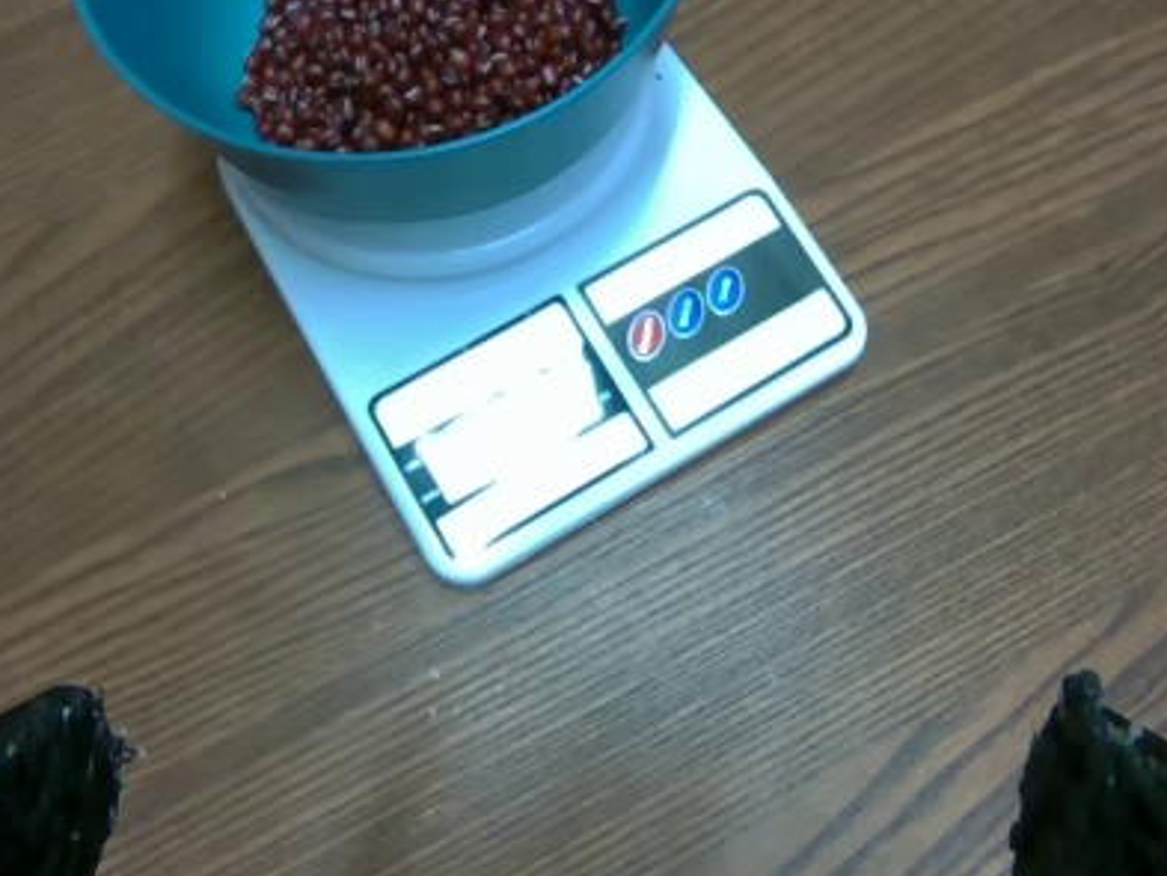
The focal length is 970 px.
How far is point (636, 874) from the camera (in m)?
0.26
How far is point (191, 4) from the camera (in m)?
0.29
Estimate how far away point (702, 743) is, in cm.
27.3
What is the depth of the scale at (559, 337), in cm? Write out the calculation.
Physical size ~ 15.0 cm
Opposite edges: (333, 385), (746, 149)
Apparent size = sqrt((746 - 333)**2 + (385 - 149)**2) = 476 px
Depth = focal length * physical size / apparent size = 970 * 15.0 / 476 = 30.6 cm
